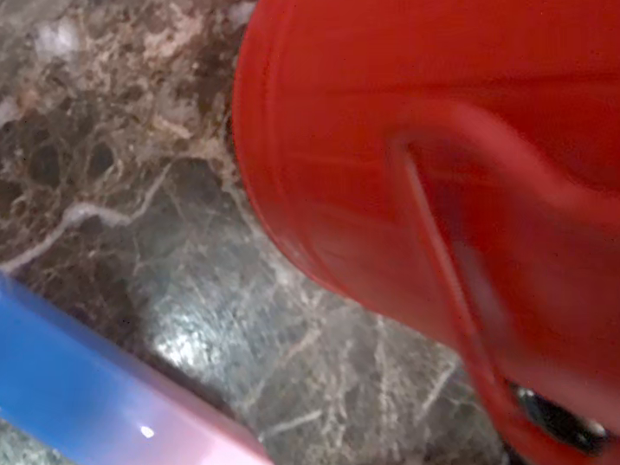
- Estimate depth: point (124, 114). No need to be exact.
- About 12 cm from the camera.
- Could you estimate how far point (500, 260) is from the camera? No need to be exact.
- It's roughly 8 cm from the lens.
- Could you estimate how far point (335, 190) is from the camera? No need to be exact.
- The depth is 11 cm.
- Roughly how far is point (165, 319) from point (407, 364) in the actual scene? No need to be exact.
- Roughly 7 cm in a straight line.
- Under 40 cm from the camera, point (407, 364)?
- Yes
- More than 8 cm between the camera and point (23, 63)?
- Yes
